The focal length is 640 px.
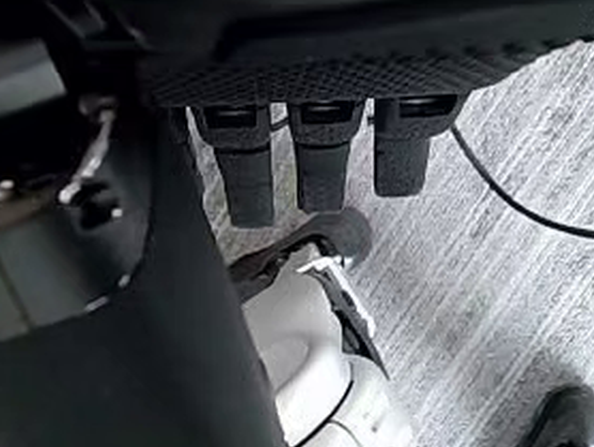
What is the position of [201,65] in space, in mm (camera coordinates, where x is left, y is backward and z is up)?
(10, -65, 16)

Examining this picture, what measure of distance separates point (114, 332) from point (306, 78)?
0.035 metres

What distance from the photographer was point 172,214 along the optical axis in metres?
0.074

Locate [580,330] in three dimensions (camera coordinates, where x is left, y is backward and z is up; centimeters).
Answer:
(-25.8, -61.3, -9.9)

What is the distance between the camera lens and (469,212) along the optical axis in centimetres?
59.4

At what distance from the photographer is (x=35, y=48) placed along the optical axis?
0.196 feet

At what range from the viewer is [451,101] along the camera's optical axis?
4.43 inches

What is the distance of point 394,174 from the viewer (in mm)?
157

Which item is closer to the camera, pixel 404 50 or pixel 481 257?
pixel 404 50

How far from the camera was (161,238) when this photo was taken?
0.238ft

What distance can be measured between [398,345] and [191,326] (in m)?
0.545

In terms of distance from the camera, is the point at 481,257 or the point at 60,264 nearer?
the point at 60,264

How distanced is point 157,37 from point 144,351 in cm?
3.5

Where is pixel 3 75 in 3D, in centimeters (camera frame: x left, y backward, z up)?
(2.8, -6.0, 1.4)

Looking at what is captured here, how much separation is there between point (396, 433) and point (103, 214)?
0.290 m

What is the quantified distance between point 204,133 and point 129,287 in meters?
0.052

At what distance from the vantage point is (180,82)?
68 mm

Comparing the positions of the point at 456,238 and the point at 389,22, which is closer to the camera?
the point at 389,22

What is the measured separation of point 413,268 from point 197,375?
530mm

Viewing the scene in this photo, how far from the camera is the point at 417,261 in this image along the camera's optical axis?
0.596 meters

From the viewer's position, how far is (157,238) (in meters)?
0.072
